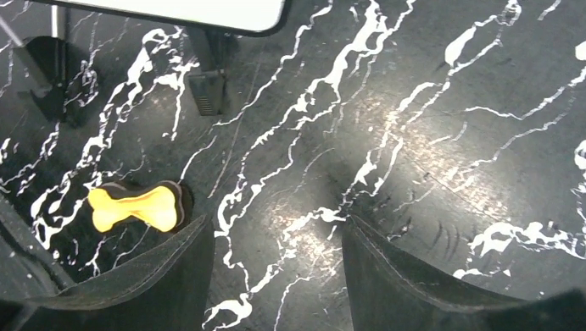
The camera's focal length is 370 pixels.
Depth to point column 440, row 177, please. Give it in centimeters.
24.3
the depth at point column 400, row 140, in centimeters?
24.9
camera to point column 374, row 21 distance pls
Give it in centimeters.
25.5
Measure how far point column 355, row 303 and point column 189, row 208 are from each other. Give it in centimeters.
19.1
